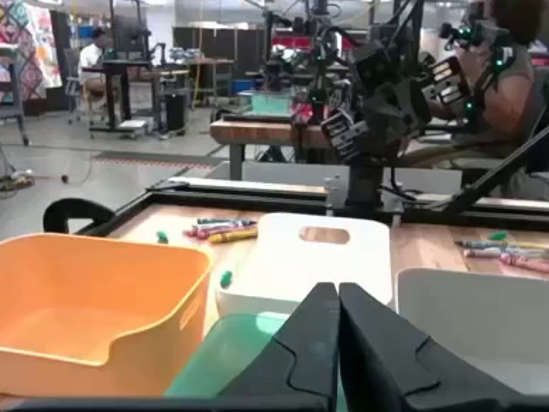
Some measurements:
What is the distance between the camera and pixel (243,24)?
549 cm
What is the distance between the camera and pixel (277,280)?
51 cm
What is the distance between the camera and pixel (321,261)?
51 cm
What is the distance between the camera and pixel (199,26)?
536 cm
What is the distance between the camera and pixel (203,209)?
79 cm
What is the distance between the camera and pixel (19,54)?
517 cm
